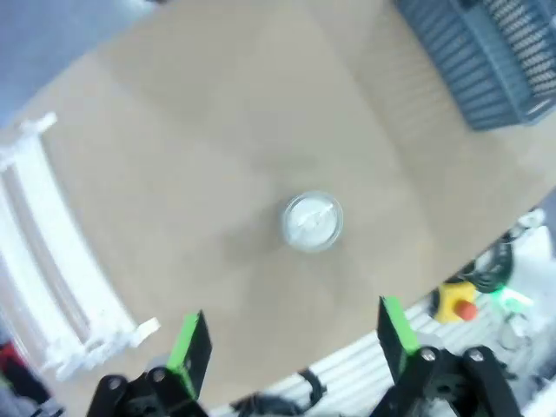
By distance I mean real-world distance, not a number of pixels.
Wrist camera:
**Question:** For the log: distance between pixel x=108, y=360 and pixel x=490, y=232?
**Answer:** 0.666 m

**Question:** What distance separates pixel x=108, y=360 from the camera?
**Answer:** 0.419 m

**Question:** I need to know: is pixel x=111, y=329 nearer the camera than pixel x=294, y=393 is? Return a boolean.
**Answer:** true

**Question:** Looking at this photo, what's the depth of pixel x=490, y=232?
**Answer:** 0.453 m

